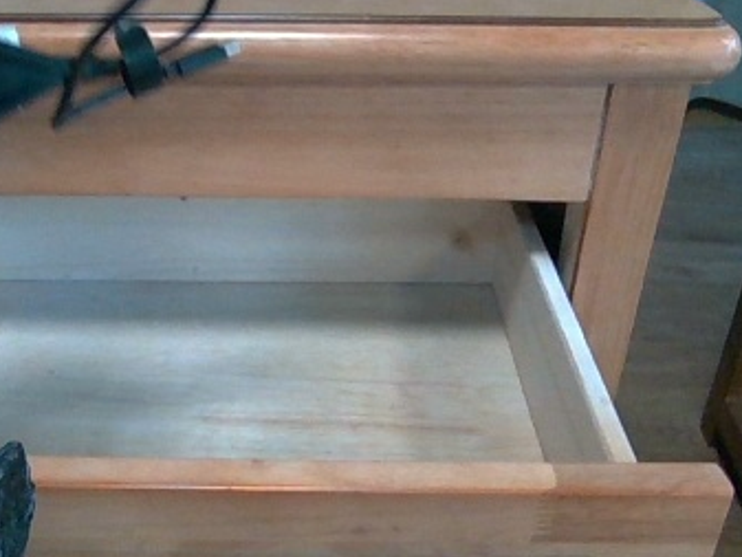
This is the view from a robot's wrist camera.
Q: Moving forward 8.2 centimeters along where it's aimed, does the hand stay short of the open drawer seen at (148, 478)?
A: Yes
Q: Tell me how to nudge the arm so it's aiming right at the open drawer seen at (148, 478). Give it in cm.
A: In the wrist camera view, aligning the jaws with the open drawer seen at (148, 478) takes a move of 5.6 centimeters left and 12.3 centimeters down.
